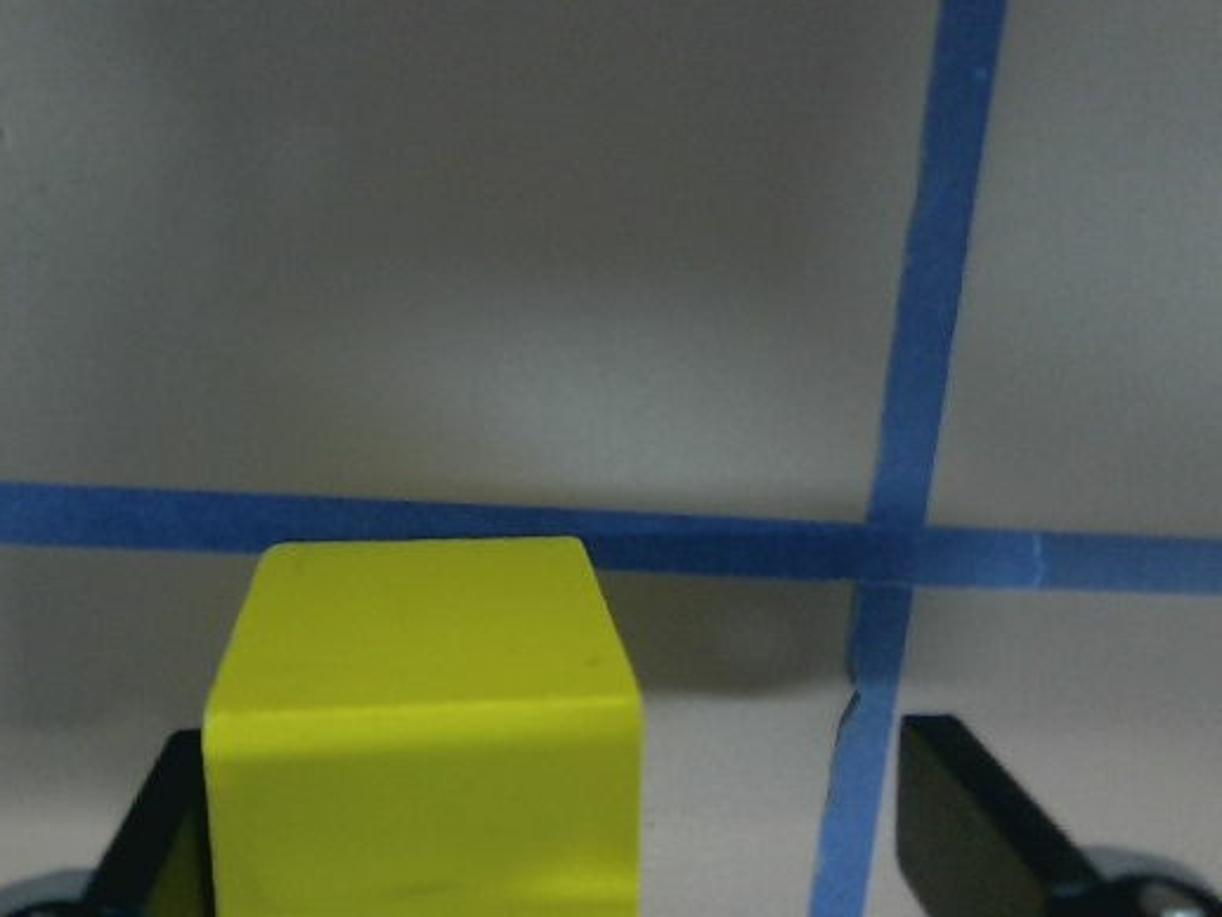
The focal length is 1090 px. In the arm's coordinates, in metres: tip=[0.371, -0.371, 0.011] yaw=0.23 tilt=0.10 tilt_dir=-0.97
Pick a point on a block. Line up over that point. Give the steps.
Block: pixel (426, 722)
Spot straight below the gripper: (556, 746)
Offset right in the image ≈ -0.019 m
Offset up in the image ≈ 0.023 m
Image right, in the arm's axes = (cos(yaw), sin(yaw)) = (cos(0.23), sin(0.23)) = (0.974, 0.228)
Image up, in the arm's axes = (-sin(yaw), cos(yaw)) = (-0.228, 0.974)
Move = offset right × image right + offset up × image up = -0.019 × (0.974, 0.228) + 0.023 × (-0.228, 0.974) = (-0.024, 0.018) m
Target = tip + move = (0.371, -0.371) + (-0.024, 0.018) = (0.347, -0.353) m
Length of the move = √((-0.024)² + 0.018²) = 0.030 m
Lined up already (within 0.02 m)? 0.030 ≥ 0.02, so no
